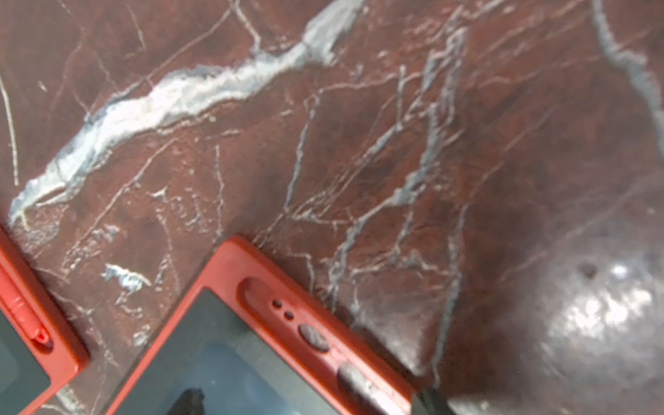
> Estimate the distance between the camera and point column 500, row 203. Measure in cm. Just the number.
8.9
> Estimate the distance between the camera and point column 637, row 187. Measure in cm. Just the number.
8.2
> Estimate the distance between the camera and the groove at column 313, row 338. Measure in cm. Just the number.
10.7
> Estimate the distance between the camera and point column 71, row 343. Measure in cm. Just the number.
13.2
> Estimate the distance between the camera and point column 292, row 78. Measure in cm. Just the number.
9.3
